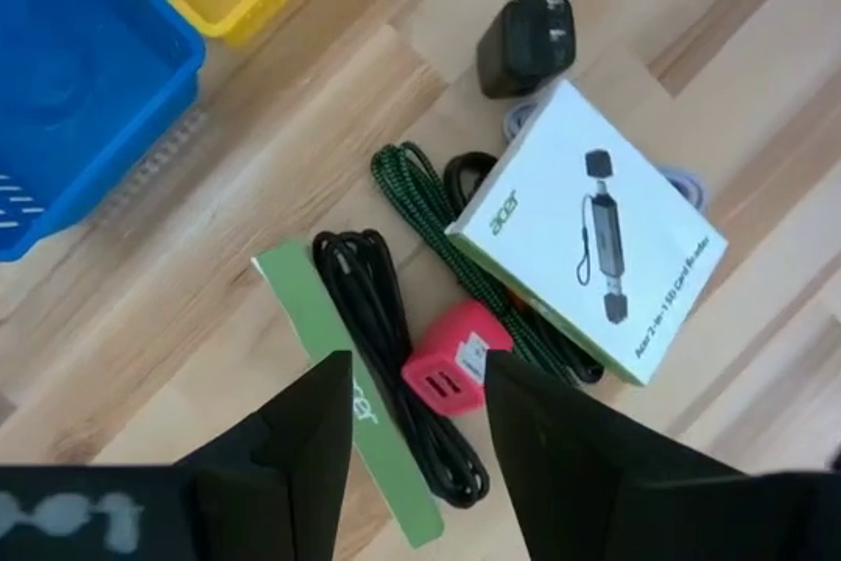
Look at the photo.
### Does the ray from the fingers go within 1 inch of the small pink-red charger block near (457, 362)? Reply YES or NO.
NO

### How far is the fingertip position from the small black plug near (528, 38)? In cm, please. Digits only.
17.2

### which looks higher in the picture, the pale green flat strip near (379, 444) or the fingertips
the fingertips

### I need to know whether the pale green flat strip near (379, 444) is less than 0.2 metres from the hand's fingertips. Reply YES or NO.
YES

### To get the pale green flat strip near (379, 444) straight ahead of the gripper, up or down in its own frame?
down

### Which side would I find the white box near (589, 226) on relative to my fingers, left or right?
right

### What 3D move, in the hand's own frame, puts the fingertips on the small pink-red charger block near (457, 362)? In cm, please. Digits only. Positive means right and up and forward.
2.2, -4.8, 9.2

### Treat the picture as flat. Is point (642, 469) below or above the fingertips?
below

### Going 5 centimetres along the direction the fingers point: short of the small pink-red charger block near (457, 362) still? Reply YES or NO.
YES

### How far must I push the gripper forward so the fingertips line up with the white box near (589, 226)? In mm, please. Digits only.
120

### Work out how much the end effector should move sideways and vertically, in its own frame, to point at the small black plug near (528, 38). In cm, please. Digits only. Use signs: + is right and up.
5.4, 8.2

